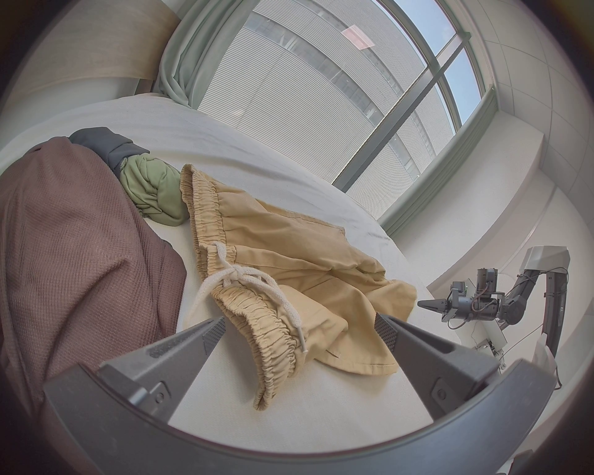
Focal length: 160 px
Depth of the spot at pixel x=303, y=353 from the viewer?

roughly 11 cm

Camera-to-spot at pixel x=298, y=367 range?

roughly 11 cm

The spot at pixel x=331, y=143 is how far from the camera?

roughly 119 cm

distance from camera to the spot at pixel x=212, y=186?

roughly 18 cm

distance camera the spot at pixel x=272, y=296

roughly 14 cm

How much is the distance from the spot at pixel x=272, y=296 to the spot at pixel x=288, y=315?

roughly 2 cm

